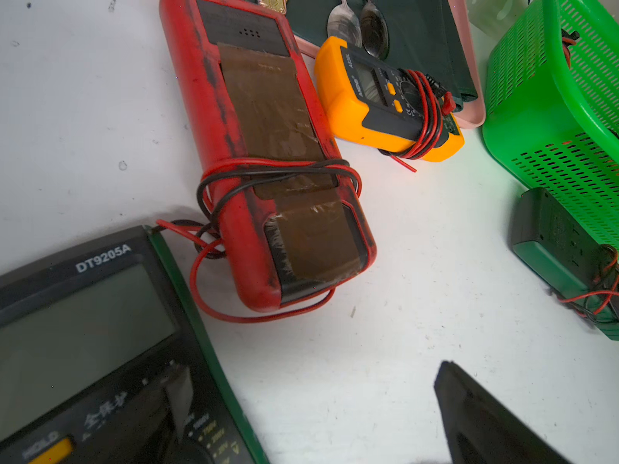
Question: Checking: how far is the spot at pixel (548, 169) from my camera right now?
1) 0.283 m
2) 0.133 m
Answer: 1

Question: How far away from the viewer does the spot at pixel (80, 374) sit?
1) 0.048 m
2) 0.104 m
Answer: 2

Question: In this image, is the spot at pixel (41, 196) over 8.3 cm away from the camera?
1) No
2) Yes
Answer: 2

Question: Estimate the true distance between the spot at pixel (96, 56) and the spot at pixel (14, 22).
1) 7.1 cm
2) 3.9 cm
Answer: 2

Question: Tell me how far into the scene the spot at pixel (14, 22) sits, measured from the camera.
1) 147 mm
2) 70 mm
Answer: 1

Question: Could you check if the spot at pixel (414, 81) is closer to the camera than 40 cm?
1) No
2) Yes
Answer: 2

